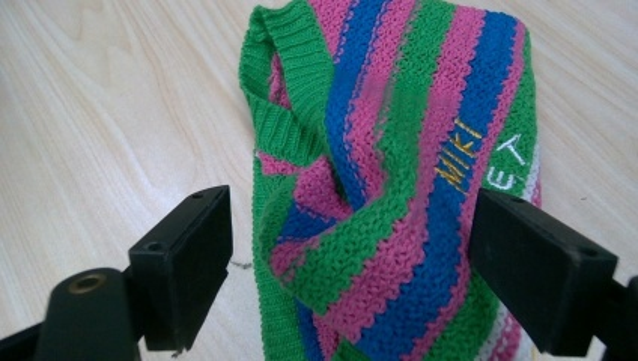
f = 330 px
Along the camera's viewing axis, the point at column 525, row 244 is 73 millimeters out.
The depth at the point at column 172, row 265 is 63 millimeters.
By my estimate, the point at column 199, row 185 is 168 millimeters from the camera.
The point at column 402, row 45 is at a depth of 143 millimeters.
The point at column 56, row 223 has a depth from the camera of 173 millimeters.
The distance from the camera to the point at column 510, row 206 comes out to 80 millimeters.
The camera sees the point at column 247, row 265 at a depth of 155 millimeters.
The point at column 172, row 265 and the point at column 56, row 223 are 157 millimeters apart.
